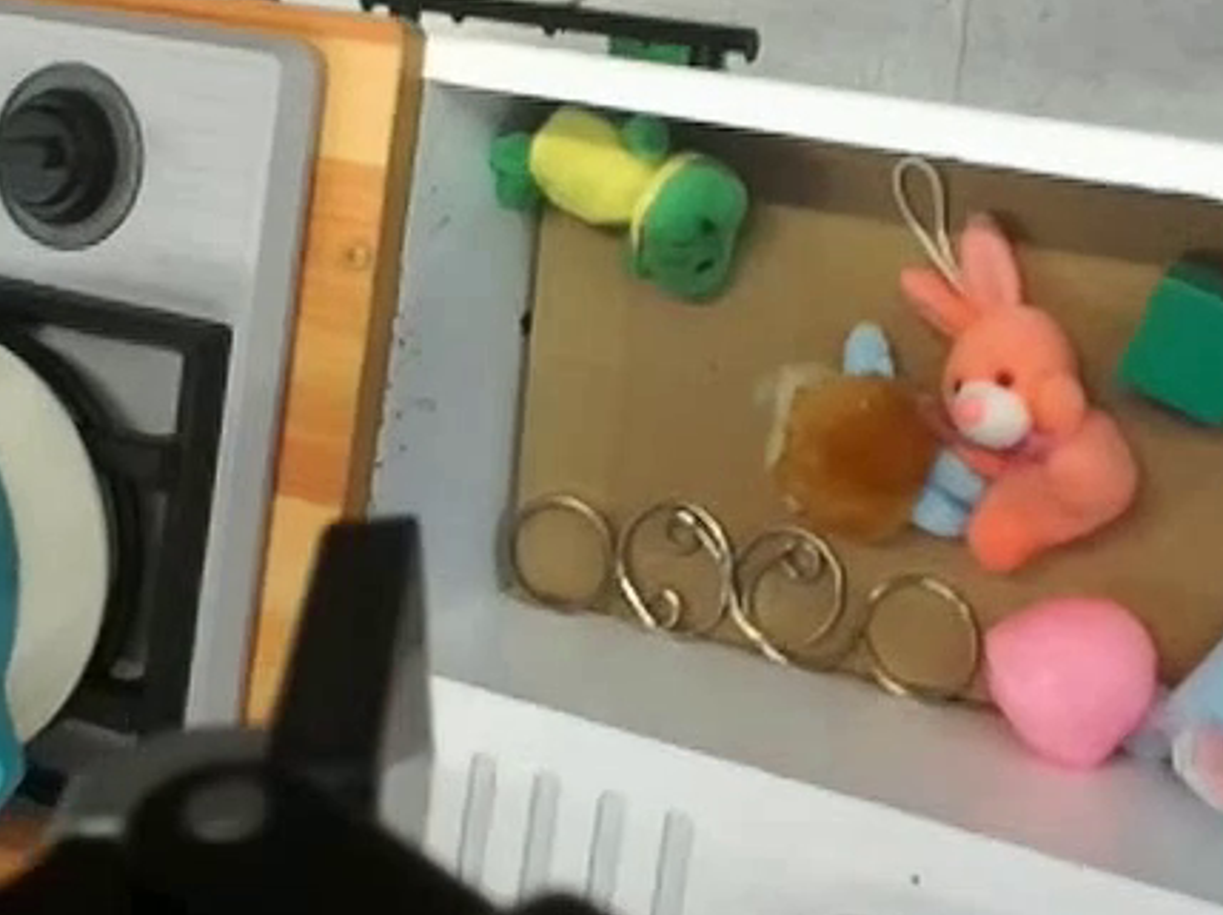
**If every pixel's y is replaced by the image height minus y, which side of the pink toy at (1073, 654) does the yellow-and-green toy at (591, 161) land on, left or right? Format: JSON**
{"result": "left"}

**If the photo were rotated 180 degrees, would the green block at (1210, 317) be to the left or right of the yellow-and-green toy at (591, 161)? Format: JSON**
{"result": "left"}

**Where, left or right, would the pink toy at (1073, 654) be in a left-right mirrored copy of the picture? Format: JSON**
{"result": "left"}

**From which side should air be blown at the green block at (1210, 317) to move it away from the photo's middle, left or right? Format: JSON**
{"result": "left"}

